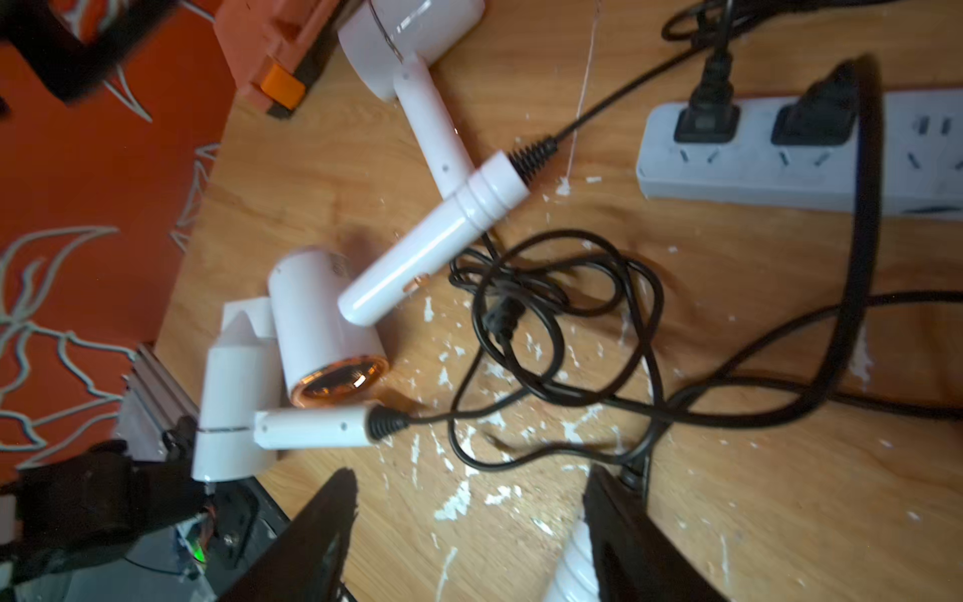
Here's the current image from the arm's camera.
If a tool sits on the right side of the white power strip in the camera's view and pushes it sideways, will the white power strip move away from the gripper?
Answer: no
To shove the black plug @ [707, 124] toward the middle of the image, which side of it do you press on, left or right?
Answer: right
